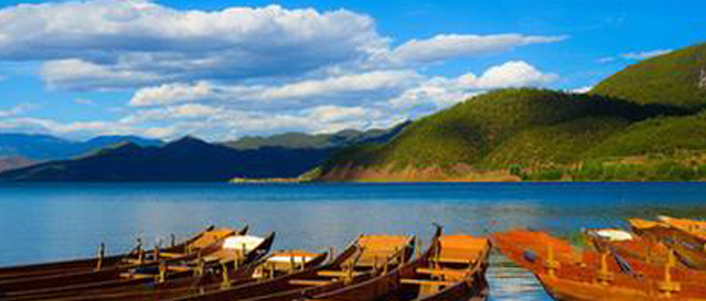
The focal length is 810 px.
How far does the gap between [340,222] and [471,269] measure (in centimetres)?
5620

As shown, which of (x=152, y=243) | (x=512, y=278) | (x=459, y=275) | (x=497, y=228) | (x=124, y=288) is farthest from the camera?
(x=497, y=228)

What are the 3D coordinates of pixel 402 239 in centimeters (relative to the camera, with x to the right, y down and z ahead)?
(169, 308, 2819)

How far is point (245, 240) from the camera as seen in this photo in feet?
101

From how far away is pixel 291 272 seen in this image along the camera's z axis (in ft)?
72.8

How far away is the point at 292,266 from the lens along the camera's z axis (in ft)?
76.8

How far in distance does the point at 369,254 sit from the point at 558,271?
20.4 ft

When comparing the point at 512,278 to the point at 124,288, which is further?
the point at 512,278

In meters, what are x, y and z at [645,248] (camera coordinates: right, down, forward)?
(9.36, 3.16, 26.81)

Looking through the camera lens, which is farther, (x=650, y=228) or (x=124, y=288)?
(x=650, y=228)

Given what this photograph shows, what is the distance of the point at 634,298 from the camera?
2124 centimetres

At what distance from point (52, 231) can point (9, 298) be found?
180 ft

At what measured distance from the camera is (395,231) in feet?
223

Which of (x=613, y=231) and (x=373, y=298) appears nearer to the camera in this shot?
(x=373, y=298)

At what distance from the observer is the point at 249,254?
2926cm

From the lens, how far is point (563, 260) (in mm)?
25313

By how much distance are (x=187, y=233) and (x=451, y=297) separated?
168 ft

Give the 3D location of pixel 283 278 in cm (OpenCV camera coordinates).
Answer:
(-182, 335, 2087)

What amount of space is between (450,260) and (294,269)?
5.54 metres

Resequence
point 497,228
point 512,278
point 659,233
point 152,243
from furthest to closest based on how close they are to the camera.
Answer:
point 497,228 > point 152,243 > point 512,278 > point 659,233

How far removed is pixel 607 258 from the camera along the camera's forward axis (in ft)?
74.7

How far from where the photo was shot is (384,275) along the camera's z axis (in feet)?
68.6

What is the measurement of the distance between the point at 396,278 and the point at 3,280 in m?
10.5
